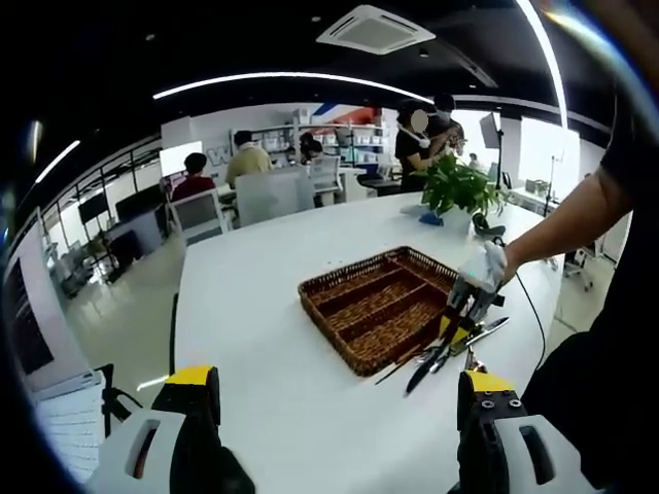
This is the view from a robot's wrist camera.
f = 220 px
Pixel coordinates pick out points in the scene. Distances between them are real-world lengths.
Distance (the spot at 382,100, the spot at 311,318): 5919mm
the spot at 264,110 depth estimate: 3714mm
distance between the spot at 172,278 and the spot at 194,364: 2446mm
